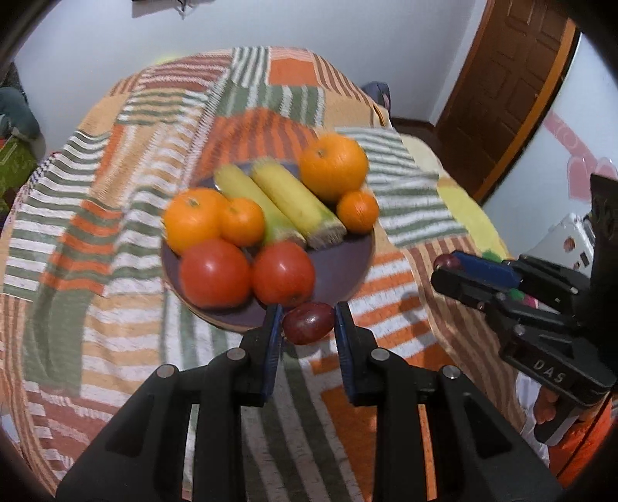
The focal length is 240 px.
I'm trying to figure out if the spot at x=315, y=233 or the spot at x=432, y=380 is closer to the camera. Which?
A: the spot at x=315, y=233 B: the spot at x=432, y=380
B
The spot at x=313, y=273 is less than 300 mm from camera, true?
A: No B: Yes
B
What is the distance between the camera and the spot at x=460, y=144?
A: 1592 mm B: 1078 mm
A
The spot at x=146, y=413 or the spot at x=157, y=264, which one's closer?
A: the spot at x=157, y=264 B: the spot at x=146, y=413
B
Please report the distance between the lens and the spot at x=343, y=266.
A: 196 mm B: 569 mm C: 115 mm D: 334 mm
A
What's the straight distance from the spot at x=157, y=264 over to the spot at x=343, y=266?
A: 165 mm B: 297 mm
A
